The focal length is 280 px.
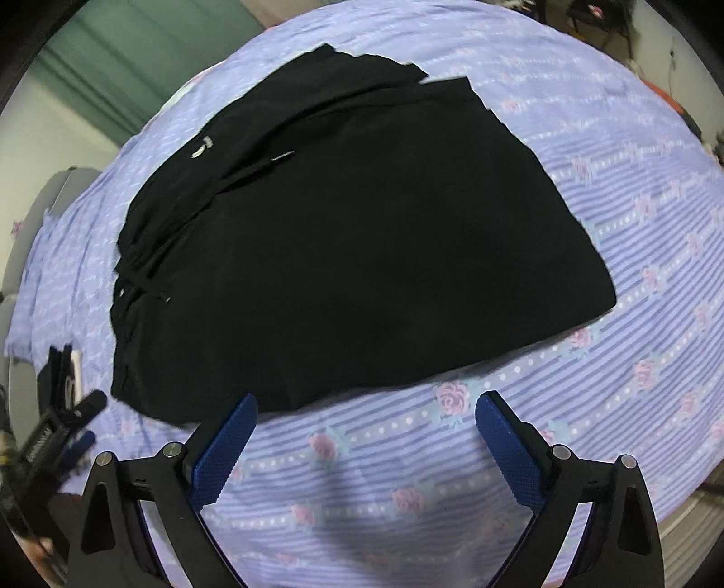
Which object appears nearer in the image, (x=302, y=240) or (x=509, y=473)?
(x=509, y=473)

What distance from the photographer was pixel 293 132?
0.760 ft

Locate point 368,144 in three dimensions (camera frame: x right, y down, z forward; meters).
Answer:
(0.002, -0.136, 0.201)

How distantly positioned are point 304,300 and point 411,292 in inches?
2.56

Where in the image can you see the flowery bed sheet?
(634,317)

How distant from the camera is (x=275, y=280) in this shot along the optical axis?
0.18 meters

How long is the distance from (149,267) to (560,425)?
39.6 cm

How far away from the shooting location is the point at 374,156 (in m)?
0.19

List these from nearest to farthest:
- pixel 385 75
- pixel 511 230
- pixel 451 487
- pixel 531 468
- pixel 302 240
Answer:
pixel 531 468 < pixel 451 487 < pixel 511 230 < pixel 302 240 < pixel 385 75

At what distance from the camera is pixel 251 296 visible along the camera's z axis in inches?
7.19

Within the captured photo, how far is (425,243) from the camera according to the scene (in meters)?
0.16

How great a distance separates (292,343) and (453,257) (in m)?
0.11

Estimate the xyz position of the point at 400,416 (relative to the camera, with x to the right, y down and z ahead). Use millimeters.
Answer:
(19, 60, 148)

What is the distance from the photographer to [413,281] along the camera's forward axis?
0.16 m

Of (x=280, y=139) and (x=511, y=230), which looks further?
(x=280, y=139)

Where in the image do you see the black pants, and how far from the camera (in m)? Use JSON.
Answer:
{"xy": [353, 244], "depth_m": 0.173}

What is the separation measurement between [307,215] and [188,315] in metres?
0.13

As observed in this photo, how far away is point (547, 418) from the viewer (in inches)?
4.76

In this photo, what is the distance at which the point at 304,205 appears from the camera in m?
0.20
